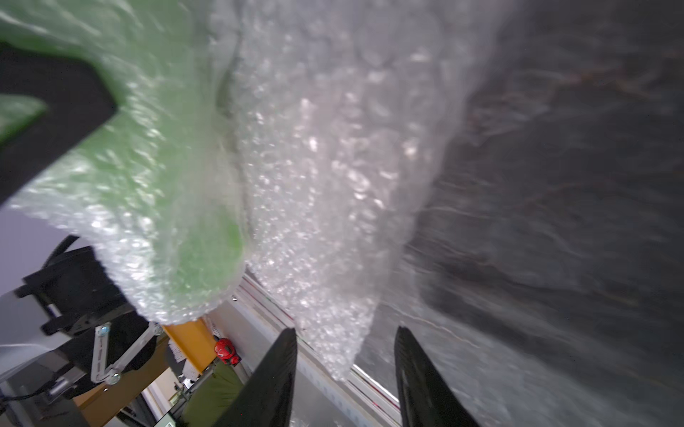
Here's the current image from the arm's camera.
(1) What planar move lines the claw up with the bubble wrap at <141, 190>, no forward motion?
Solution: 8.2 centimetres to the left / 5.1 centimetres up.
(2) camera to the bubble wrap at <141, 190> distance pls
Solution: 9.6 centimetres.
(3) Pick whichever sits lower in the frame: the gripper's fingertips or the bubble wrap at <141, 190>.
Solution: The gripper's fingertips.
